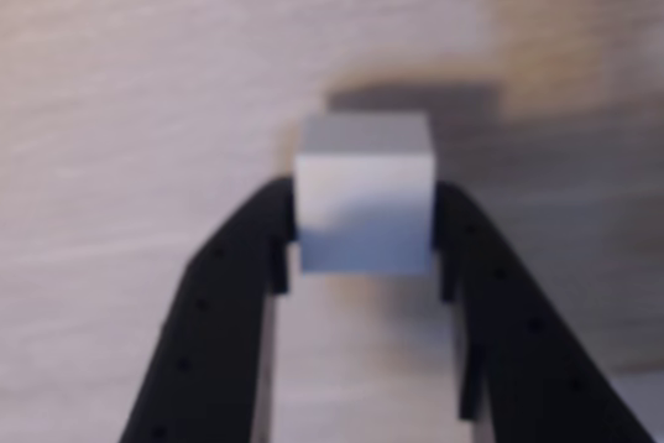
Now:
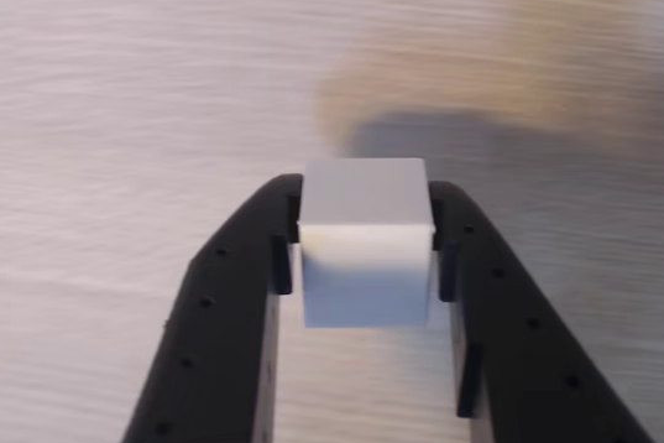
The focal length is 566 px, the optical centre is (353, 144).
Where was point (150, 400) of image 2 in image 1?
on the gripper
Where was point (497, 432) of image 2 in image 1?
on the gripper
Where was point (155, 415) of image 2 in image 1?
on the gripper
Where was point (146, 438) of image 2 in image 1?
on the gripper
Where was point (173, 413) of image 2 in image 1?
on the gripper
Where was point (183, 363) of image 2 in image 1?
on the gripper
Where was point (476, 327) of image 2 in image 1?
on the gripper
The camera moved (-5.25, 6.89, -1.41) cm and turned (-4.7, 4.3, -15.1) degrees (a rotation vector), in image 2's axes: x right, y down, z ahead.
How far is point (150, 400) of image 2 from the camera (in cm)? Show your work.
In image 1: it moves with the camera, so can't triangulate
Depth by eye ≈ 6.6 cm
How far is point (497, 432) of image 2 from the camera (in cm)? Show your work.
In image 1: it moves with the camera, so can't triangulate
Depth by eye ≈ 6.3 cm
